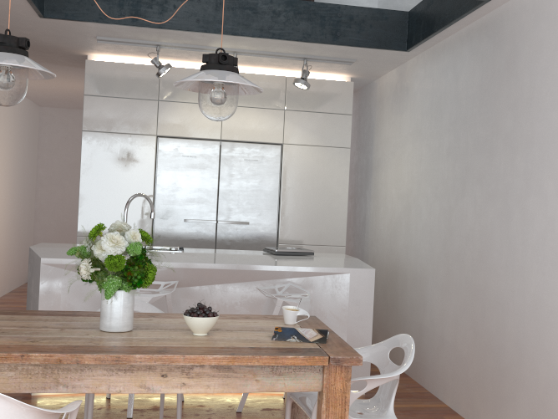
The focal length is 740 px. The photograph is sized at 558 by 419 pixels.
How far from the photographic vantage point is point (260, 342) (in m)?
2.90

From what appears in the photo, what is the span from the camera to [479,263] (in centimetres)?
443

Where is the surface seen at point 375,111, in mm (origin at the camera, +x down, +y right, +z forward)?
(-933, 921, 7024)

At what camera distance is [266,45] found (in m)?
5.80

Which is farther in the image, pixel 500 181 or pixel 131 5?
pixel 131 5

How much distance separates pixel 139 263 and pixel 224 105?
28.4 inches

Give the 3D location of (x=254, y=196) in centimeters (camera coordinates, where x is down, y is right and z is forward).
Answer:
(-12, -22, 676)

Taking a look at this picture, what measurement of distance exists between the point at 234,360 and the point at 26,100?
8.23 m

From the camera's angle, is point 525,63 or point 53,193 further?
point 53,193

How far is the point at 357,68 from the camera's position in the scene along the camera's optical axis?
6513 millimetres

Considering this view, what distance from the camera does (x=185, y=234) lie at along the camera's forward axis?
668cm

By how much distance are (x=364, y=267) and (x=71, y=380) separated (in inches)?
107

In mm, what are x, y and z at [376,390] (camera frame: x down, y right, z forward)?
(1271, 683, 5169)

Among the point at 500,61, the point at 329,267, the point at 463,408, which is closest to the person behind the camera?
the point at 500,61

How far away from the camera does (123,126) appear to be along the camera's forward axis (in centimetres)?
658

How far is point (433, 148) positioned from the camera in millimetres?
5361

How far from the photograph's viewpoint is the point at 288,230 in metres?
6.80

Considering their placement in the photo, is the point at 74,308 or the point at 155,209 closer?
the point at 74,308

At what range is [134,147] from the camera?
6600 mm

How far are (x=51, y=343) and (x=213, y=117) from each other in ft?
3.52

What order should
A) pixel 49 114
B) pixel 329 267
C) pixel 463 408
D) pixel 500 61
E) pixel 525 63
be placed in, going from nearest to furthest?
1. pixel 525 63
2. pixel 500 61
3. pixel 463 408
4. pixel 329 267
5. pixel 49 114

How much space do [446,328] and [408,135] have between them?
5.72 ft

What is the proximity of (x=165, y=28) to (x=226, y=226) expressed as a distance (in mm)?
1991
